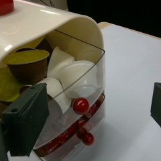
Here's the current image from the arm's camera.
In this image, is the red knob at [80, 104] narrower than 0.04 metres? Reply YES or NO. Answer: YES
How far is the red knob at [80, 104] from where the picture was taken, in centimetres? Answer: approximately 14.4 centimetres
